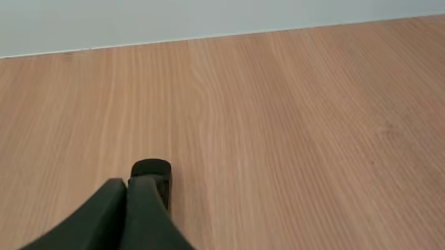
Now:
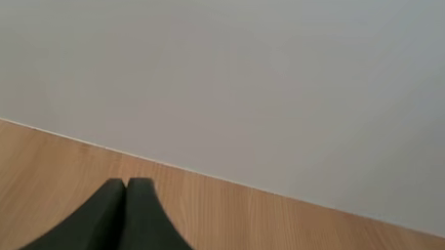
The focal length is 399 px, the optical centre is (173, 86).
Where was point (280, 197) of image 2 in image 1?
[306, 30]
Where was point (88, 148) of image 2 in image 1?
[72, 55]
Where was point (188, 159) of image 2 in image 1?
[186, 25]
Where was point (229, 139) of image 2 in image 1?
out of view
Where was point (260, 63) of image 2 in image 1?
out of view
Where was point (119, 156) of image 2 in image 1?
[109, 51]
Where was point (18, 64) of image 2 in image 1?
out of view
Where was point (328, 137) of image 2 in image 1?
out of view
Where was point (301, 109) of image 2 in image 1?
out of view
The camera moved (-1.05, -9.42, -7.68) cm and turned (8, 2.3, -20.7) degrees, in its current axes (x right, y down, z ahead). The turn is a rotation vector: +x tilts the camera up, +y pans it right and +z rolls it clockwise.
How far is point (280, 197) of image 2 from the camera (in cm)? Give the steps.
In image 1: (306, 30)
Lens distortion: small
Corrected for the turn = (306, 30) rotated by (-8, -2.3, 20.7) degrees = (290, 132)
Disparity in y = 132 − 197 = -65 px
Pixels from centre = 132 − 86 = 46 px
Depth = (focal length × move down − pixels from centre × move ahead) ÷ disparity = (399 × (-9.42) − 46 × (-7.68)) ÷ (-65) = (-3758.58 − (-353.28)) ÷ (-65) = -3405.3 ÷ (-65) = 52.4 cm
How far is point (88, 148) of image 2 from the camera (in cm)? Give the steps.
In image 1: (72, 55)
Lens distortion: small
Corrected for the turn = (72, 55) rotated by (-8, -2.3, 20.7) degrees = (64, 73)
Disparity in y = 73 − 148 = -75 px
Pixels from centre = 73 − 86 = -13 px
Depth = (focal length × move down − pixels from centre × move ahead) ÷ disparity = (399 × (-9.42) − (-13) × (-7.68)) ÷ (-75) = (-3758.58 − 99.84) ÷ (-75) = -3858.42 ÷ (-75) = 51.4 cm
